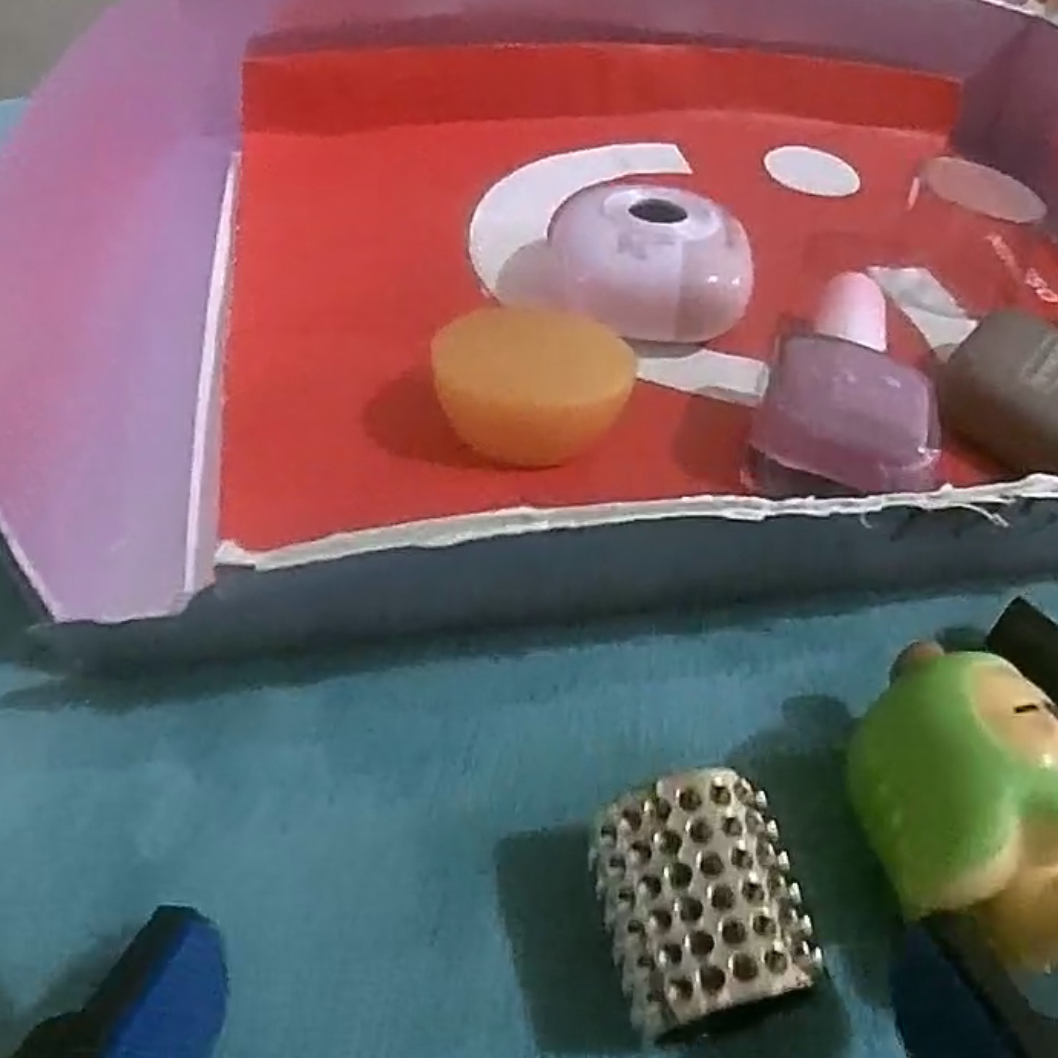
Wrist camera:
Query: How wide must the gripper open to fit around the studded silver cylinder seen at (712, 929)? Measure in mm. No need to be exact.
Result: 23 millimeters
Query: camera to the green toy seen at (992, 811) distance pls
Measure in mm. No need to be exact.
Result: 106 millimeters
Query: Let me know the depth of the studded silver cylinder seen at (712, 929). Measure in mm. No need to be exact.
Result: 105 millimeters
